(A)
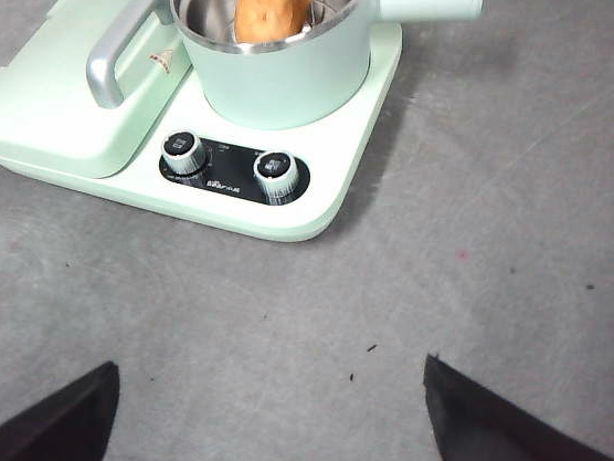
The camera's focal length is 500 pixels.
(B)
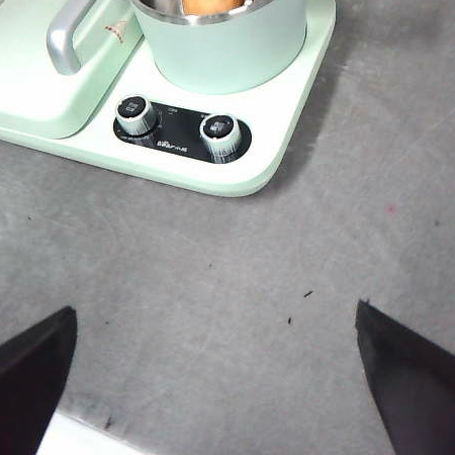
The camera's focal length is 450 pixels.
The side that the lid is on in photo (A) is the left.
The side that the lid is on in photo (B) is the left.
